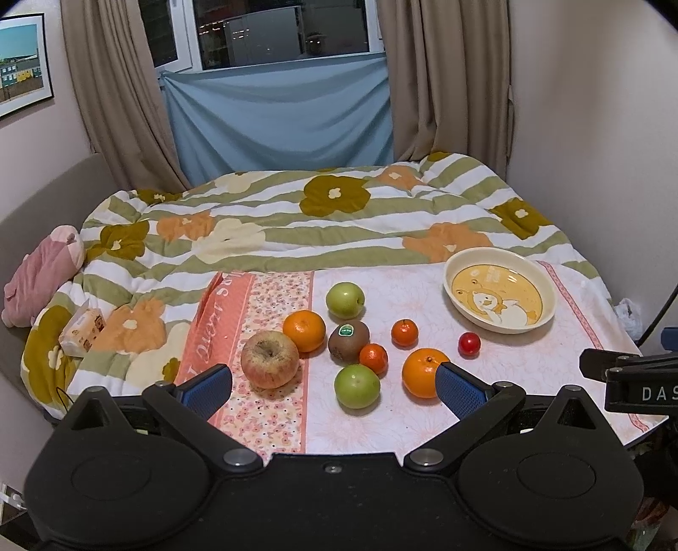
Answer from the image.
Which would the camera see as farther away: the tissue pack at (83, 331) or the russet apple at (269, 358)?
the tissue pack

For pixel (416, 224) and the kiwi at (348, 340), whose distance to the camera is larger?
pixel (416, 224)

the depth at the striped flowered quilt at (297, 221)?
42.0 inches

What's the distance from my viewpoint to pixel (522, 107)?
45.1 inches

